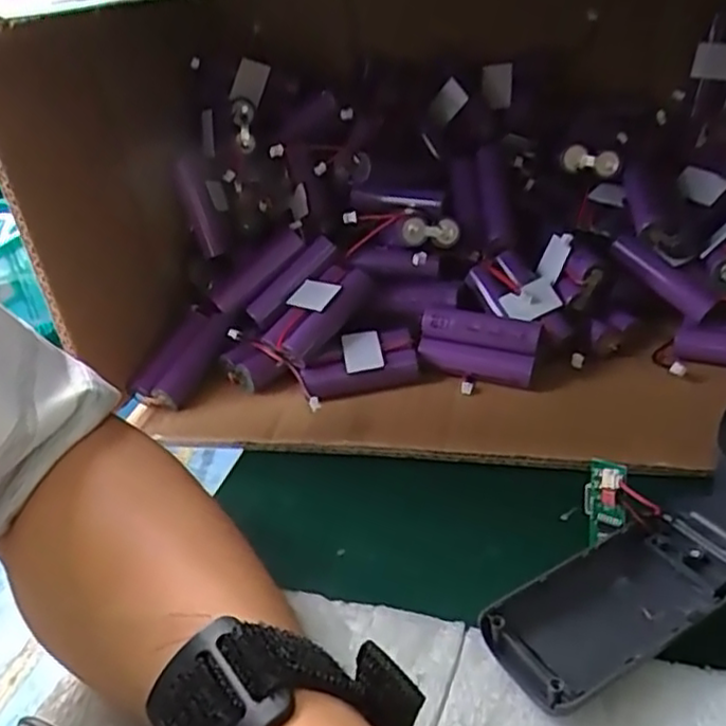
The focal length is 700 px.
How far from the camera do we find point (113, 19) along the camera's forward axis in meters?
0.457

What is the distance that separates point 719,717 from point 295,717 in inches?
5.56

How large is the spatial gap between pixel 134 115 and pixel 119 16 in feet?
0.206

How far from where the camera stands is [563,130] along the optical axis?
0.522 m

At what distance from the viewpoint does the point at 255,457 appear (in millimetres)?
372

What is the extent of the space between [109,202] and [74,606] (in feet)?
1.077

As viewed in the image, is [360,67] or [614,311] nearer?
[614,311]

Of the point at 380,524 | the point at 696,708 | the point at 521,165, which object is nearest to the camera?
the point at 696,708

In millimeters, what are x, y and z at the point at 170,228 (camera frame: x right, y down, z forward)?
(-129, -90, 468)

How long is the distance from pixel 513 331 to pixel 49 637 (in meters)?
0.259

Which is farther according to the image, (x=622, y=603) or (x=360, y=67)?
(x=360, y=67)

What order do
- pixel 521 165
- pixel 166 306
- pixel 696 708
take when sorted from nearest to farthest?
pixel 696 708 → pixel 521 165 → pixel 166 306

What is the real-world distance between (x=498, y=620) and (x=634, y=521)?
0.072 metres

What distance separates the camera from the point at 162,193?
1.529 ft

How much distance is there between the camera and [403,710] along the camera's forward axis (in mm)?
176

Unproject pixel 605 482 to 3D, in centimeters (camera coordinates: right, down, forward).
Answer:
(9.3, 4.6, 26.8)

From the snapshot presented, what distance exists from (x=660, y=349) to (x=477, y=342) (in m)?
0.105

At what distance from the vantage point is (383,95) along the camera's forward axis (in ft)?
1.574

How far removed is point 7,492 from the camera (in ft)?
0.838

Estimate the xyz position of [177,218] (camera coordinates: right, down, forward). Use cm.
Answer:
(-12.3, -9.6, 46.3)

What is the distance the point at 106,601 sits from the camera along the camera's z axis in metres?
0.218

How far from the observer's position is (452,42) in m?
0.466

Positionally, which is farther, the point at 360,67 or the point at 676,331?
the point at 360,67
